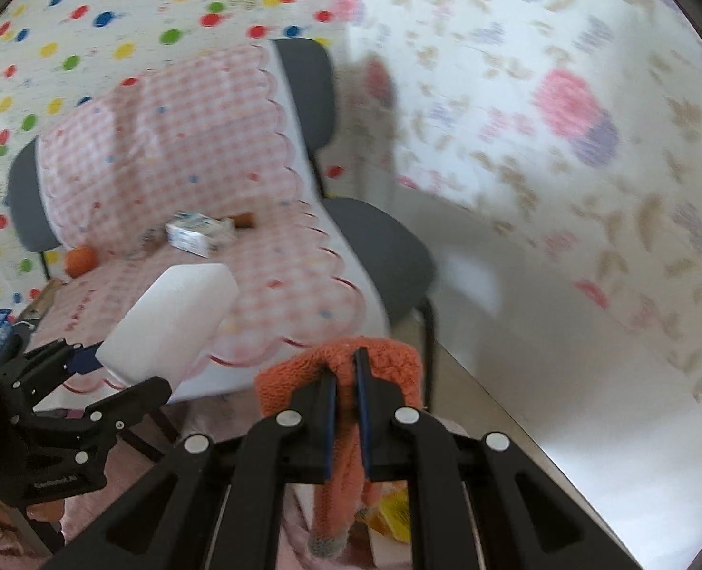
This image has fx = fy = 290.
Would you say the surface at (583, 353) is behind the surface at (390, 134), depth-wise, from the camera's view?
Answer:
Nope
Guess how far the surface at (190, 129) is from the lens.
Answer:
About 42.3 centimeters
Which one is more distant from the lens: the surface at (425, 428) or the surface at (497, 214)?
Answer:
The surface at (497, 214)
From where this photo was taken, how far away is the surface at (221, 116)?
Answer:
About 43.7 centimeters
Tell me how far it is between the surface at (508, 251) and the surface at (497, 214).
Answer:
About 7.2 centimeters
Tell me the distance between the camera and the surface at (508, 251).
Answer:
About 49.6 centimeters
